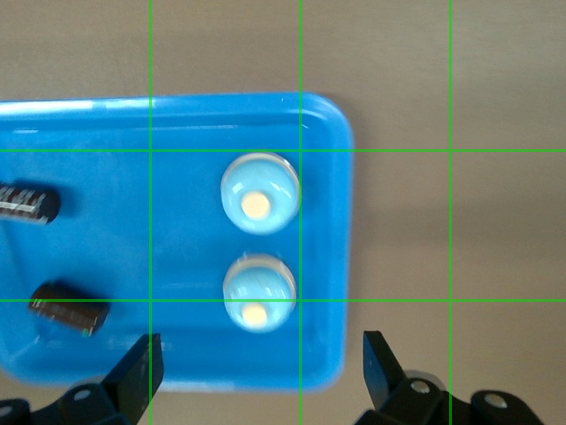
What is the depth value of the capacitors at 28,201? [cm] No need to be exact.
28
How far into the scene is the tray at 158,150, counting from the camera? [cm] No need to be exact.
28
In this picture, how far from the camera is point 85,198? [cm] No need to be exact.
30
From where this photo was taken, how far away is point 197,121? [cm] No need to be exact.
27
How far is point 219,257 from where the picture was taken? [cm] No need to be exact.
31
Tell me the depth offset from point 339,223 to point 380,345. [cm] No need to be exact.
-13
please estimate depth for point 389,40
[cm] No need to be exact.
25
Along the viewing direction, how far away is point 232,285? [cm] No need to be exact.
29
